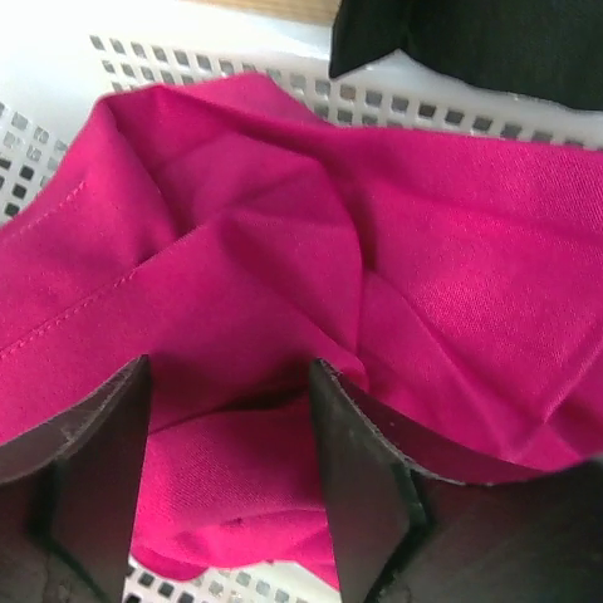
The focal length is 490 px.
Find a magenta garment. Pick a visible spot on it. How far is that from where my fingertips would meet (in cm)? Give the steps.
Where the fingertips would meet: at (230, 371), depth ≈ 14.9 cm
Magenta garment: at (440, 289), depth ≈ 16.4 cm
Forward = object depth − fingertip depth = 16.4 − 14.9 = 1.5 cm
Right of the fingertips ≈ 7.0 cm
Down from the fingertips ≈ -2.5 cm
Total distance = √(forward² + right² + down²) = √(1.5² + 7.0² + (-2.5)²) = 7.6 cm
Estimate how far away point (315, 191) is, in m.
0.158
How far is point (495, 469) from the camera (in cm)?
6.8
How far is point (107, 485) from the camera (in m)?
0.097
